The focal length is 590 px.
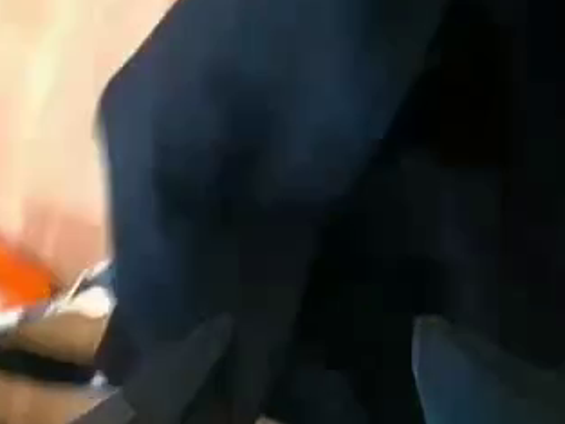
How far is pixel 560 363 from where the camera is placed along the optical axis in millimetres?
240

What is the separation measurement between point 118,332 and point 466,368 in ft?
0.66

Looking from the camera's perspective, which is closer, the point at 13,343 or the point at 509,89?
the point at 509,89

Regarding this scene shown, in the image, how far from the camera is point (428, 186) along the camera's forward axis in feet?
0.76

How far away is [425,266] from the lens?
23.7 centimetres

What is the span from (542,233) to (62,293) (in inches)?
8.14

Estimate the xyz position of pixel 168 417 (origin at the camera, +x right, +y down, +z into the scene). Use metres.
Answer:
(-0.013, 0.023, 0.065)

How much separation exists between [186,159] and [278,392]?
10.7cm

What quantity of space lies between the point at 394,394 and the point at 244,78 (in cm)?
14.5

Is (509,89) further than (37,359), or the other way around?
(37,359)

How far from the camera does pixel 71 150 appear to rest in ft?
0.82

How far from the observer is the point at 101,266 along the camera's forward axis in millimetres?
258

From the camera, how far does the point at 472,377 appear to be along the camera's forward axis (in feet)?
0.27

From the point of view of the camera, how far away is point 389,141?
0.23 meters

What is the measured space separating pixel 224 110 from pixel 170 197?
0.04 metres

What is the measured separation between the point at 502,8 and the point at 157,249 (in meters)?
0.16

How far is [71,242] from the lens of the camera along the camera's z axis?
10.13 inches

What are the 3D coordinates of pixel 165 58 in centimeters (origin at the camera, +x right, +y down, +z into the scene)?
(-4.6, -5.9, 22.8)

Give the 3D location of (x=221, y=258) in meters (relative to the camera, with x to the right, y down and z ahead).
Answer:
(-0.025, 0.019, 0.233)

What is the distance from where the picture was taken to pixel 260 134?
22.3 centimetres
